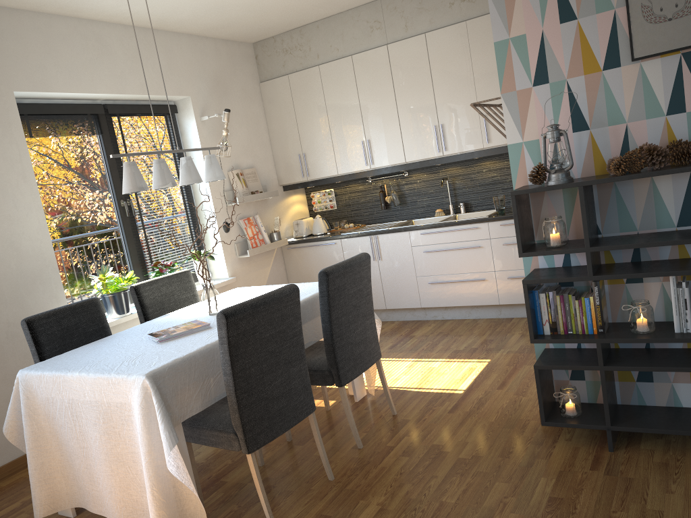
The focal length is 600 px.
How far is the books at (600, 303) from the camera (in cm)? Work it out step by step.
Opposite edges: (597, 281), (604, 332)
True size ≈ 22.8 cm
Size in pixels = sqrt((604 - 597)^2 + (332 - 281)^2) = 51 px
Depth = focal length * true size / size in pixels = 600 * 22.8 / 51 = 268.2 cm
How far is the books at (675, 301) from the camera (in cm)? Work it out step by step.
Opposite edges: (672, 275), (678, 333)
True size ≈ 24.1 cm
Size in pixels = sqrt((678 - 672)^2 + (333 - 275)^2) = 58 px
Depth = focal length * true size / size in pixels = 600 * 24.1 / 58 = 249.3 cm
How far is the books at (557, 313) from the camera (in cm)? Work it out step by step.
Opposite edges: (557, 285), (557, 335)
True size ≈ 22.6 cm
Size in pixels = 335 - 285 = 50 px
Depth = focal length * true size / size in pixels = 600 * 22.6 / 50 = 271.2 cm
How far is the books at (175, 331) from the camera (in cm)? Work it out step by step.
Opposite edges: (152, 339), (208, 322)
True size ≈ 29.6 cm
Size in pixels = sqrt((208 - 152)^2 + (339 - 322)^2) = 59 px
Depth = focal length * true size / size in pixels = 600 * 29.6 / 59 = 301.0 cm
